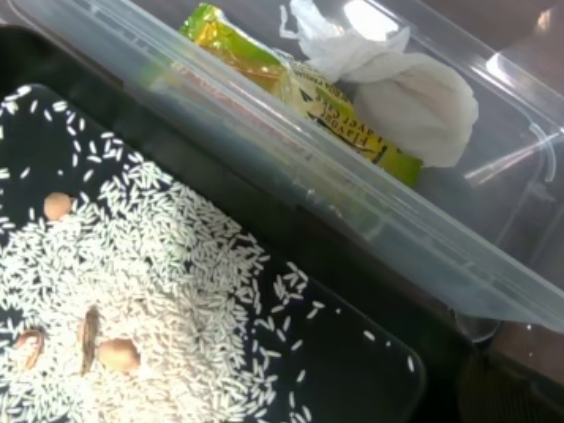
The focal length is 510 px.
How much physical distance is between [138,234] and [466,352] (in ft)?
0.516

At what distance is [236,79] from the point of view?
0.539 feet

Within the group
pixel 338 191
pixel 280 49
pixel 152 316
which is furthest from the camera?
pixel 280 49

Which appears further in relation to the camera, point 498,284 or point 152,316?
point 152,316

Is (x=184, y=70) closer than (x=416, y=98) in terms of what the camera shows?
Yes

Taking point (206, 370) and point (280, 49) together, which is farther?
point (280, 49)

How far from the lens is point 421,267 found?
0.755ft

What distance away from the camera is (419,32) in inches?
11.14

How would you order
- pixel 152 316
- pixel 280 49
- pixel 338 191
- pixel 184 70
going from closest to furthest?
pixel 184 70 < pixel 338 191 < pixel 152 316 < pixel 280 49

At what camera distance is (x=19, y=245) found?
0.747ft

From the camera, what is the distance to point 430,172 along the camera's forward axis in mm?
268

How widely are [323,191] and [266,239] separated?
0.043 meters

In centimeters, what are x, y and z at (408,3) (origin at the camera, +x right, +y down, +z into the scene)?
(6.8, -11.3, 28.5)

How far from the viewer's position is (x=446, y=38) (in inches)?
11.18

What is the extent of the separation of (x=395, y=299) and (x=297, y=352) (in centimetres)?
5.1

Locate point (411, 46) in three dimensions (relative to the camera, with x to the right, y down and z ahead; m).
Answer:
(0.067, -0.087, 0.279)

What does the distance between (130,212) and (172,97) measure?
0.058 metres

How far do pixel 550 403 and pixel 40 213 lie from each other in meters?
0.220

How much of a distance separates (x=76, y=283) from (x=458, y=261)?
162 mm

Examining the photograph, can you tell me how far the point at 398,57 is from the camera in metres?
0.237

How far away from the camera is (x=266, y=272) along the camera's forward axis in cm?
24.6

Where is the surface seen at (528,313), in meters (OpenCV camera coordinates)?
(0.085, 0.036, 0.192)

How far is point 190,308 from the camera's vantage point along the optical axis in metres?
0.236
